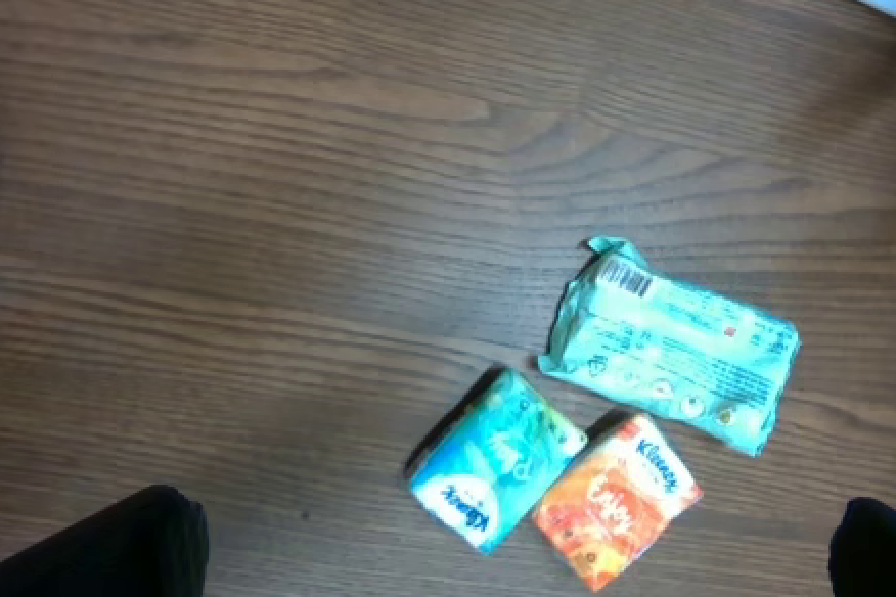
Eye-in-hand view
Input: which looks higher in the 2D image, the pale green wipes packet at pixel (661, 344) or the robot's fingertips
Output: The pale green wipes packet at pixel (661, 344) is higher in the 2D image.
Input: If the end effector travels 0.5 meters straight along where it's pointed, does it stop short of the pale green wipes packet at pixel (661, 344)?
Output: nope
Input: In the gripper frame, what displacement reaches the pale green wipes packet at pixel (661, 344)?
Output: Shift 74 millimeters to the right, 96 millimeters down and 214 millimeters forward.
